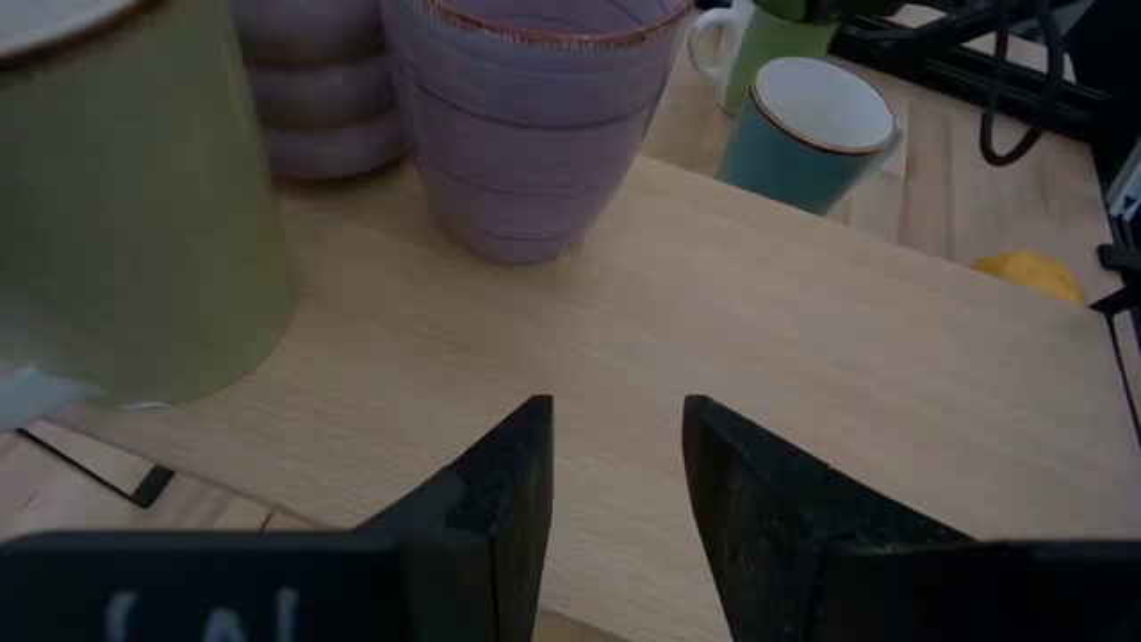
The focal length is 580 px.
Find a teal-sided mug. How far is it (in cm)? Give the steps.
Location: (817, 132)
Edges: (743, 110), (883, 162)
Size in the image = √((883 − 743)² + (162 − 110)²) = 149 px
Physical size ≈ 9.6 cm
Distance from the camera = focal length × physical size / size in the image = 580 × 9.6 / 149 = 37.4 cm
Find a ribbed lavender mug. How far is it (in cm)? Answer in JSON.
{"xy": [528, 77], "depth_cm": 14.2}
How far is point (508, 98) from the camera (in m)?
0.149
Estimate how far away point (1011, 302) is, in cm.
26.1
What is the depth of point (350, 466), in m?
0.179
